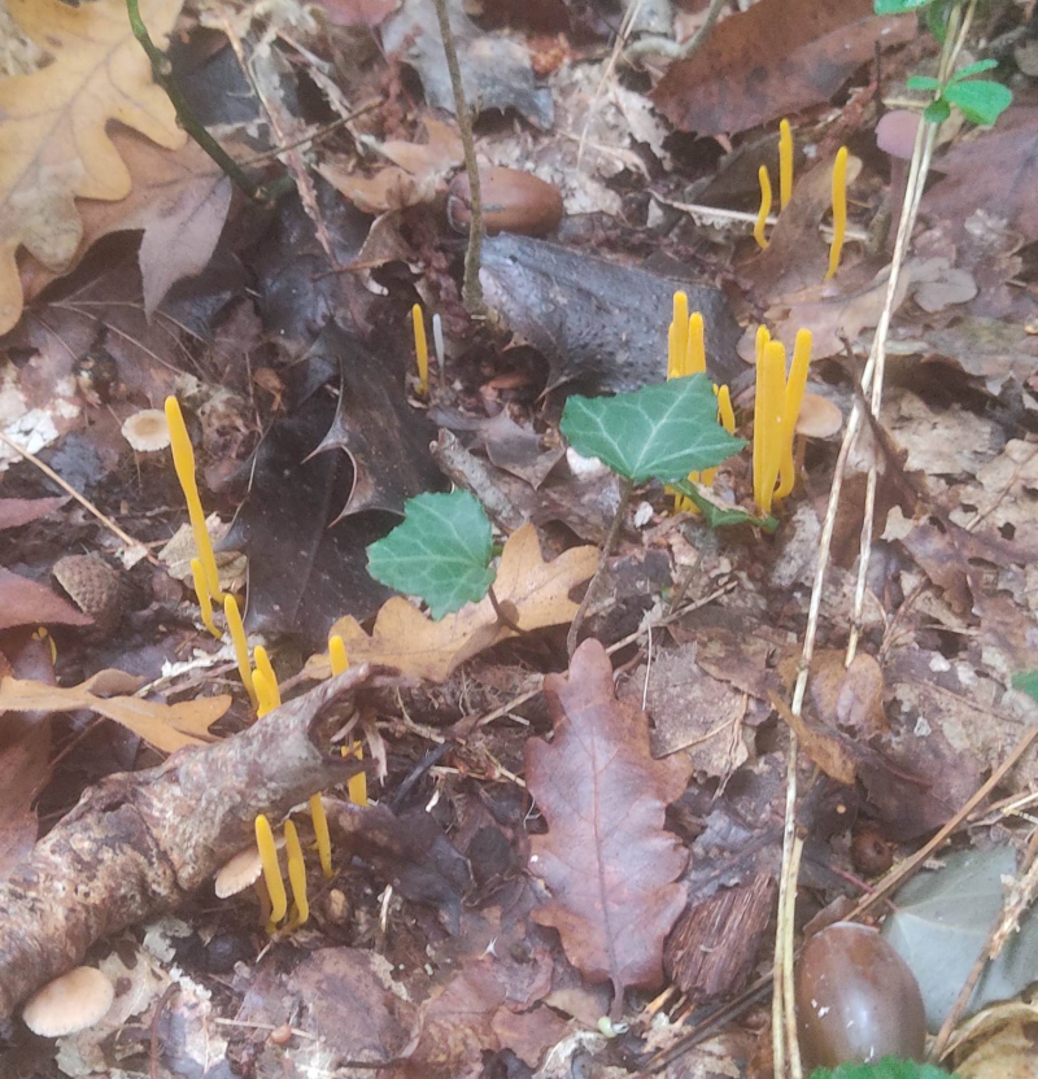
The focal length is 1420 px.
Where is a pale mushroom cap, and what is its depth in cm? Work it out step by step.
Position in the image: (69, 1003)
Endpoints: (26, 1025), (110, 982)
Apparent span = sqrt((110 - 26)**2 + (1025 - 982)**2) = 94 px
True span ~ 1.4 cm
Depth = focal length * true span / apparent span = 1420 * 1.4 / 94 = 21.1 cm
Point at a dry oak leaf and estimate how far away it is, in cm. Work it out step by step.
Position in the image: (606, 829)
Endpoints: (585, 642), (619, 1013)
Apparent span = sqrt((619 - 585)**2 + (1013 - 642)**2) = 373 px
True span ~ 6.1 cm
Depth = focal length * true span / apparent span = 1420 * 6.1 / 373 = 23.2 cm
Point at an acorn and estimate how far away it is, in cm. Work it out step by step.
Position in the image: (856, 1000)
Endpoints: (824, 929), (882, 1056)
Apparent span = sqrt((882 - 824)**2 + (1056 - 929)**2) = 140 px
True span ~ 2.1 cm
Depth = focal length * true span / apparent span = 1420 * 2.1 / 140 = 21.3 cm
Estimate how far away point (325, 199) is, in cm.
31.3
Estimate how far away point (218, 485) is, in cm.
27.8
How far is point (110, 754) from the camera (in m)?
0.237
